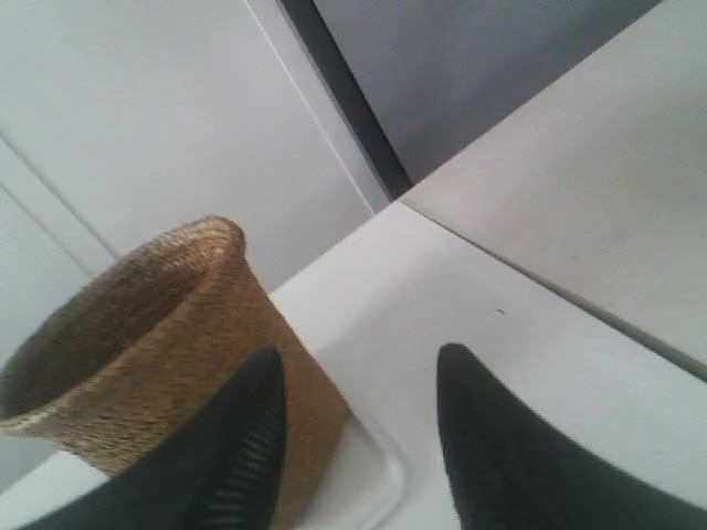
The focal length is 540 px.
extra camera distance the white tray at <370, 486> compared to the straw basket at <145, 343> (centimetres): 13.4
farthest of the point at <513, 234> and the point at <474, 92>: point at <474, 92>
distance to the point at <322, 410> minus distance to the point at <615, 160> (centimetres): -18.0
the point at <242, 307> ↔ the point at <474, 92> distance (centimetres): 97.1
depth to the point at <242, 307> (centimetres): 46.9
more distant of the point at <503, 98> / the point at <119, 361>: point at <503, 98>
